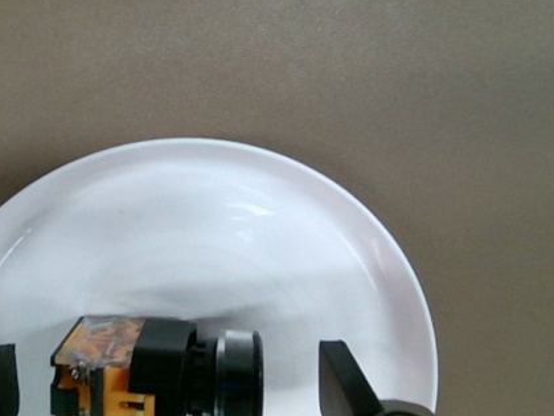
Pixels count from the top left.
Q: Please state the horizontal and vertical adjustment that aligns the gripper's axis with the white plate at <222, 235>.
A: 0.7in to the right, 1.2in up.
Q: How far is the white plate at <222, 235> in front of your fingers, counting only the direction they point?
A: 1.1in.
